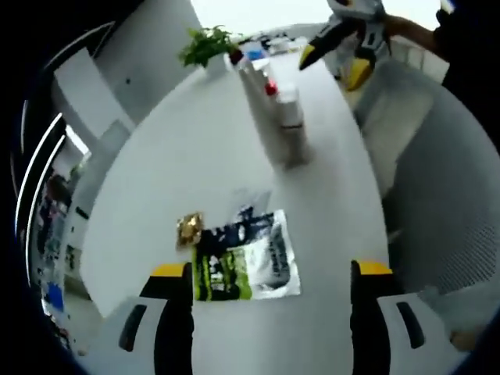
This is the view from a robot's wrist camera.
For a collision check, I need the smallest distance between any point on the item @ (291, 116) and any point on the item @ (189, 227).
16.3 centimetres
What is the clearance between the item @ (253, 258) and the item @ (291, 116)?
7.2 centimetres
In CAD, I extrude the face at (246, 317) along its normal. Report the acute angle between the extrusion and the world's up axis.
0°
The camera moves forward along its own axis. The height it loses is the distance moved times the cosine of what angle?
39°
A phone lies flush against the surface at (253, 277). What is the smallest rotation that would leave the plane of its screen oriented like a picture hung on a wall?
87°
